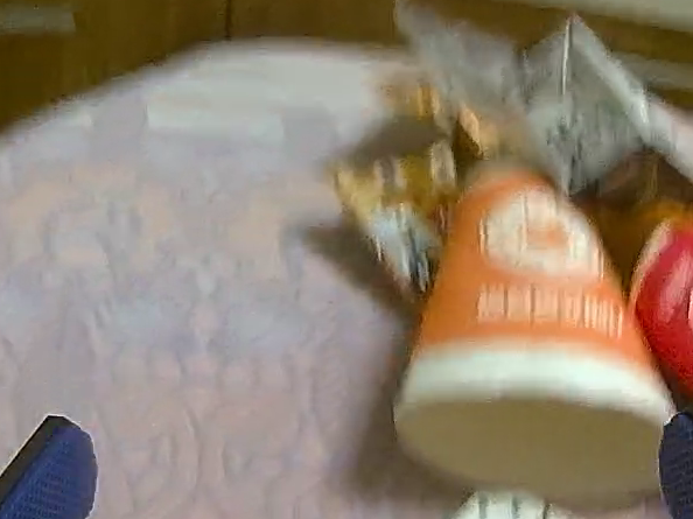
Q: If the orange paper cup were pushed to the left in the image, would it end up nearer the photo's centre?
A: Yes.
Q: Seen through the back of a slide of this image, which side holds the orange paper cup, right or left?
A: Left.
